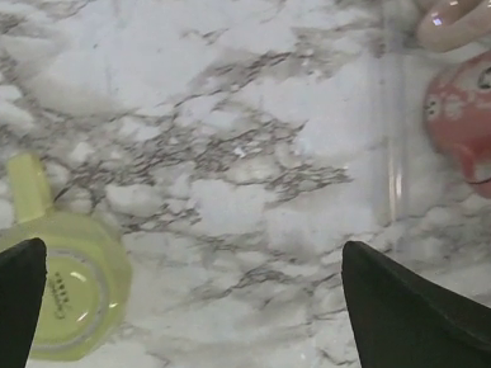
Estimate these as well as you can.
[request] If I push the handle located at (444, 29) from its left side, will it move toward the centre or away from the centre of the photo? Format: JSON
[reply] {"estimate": "away from the centre"}
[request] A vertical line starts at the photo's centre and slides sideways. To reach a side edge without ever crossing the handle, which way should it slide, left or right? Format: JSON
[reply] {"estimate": "left"}
